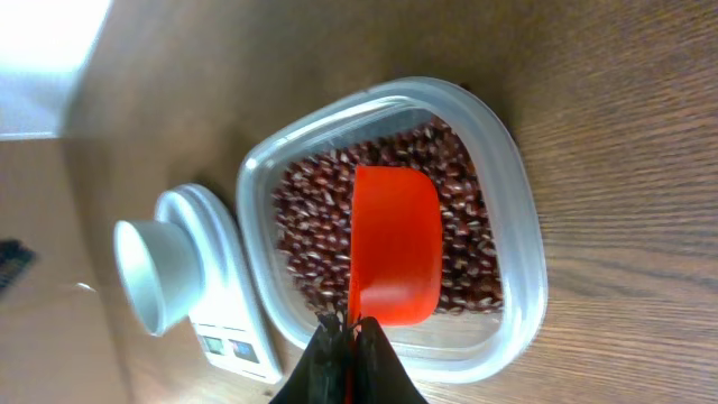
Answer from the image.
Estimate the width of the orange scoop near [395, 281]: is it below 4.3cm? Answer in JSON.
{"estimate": true}

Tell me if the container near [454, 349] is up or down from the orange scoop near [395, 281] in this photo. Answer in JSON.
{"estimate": "down"}

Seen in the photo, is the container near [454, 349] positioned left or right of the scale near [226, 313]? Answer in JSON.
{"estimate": "right"}

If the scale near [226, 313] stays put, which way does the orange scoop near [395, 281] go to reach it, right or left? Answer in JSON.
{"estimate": "left"}

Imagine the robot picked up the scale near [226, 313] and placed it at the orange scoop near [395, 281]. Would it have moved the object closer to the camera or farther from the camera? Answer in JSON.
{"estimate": "closer"}

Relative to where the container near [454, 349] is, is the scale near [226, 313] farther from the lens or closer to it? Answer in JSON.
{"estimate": "farther"}

